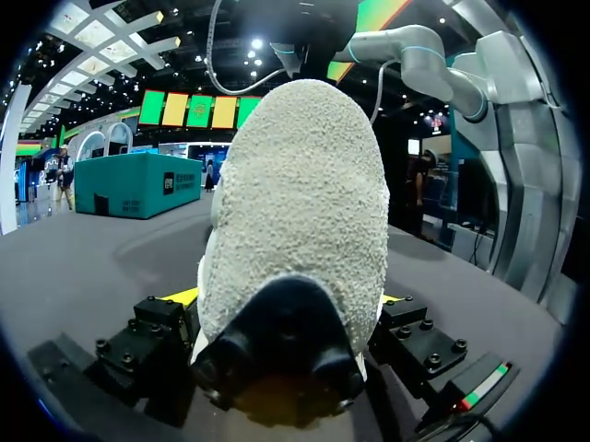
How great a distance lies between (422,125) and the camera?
3.726 m

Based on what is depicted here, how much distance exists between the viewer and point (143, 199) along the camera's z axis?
31.7cm

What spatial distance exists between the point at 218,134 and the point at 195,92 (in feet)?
5.374

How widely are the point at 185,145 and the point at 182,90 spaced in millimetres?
1749

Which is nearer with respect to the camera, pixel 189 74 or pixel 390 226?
pixel 390 226

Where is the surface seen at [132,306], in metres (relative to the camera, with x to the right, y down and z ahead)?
(-0.119, 0.065, 0.101)

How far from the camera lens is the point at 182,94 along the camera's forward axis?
4263 millimetres

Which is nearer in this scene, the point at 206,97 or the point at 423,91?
the point at 423,91

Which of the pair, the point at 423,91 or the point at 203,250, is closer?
the point at 203,250

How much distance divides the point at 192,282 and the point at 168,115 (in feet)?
20.751

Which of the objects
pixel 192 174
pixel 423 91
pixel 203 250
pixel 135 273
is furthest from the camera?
pixel 192 174

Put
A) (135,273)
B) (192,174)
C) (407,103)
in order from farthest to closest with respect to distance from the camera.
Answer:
(407,103), (192,174), (135,273)

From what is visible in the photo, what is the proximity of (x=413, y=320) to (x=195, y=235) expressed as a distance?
0.298 meters

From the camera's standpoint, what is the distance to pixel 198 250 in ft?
0.747

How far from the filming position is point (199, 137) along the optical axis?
5.004 meters

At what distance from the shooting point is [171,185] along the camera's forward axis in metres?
0.432

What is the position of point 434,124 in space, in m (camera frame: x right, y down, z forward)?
(3.575, -2.353, 3.345)

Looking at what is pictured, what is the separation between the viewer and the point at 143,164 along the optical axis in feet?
0.984

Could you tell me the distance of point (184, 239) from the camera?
10.17 inches

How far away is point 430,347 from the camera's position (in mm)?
43

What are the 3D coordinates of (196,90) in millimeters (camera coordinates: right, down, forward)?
(-2718, -3846, 4352)

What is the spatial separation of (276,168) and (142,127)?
682.2cm

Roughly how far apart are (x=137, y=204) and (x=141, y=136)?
6.462 metres
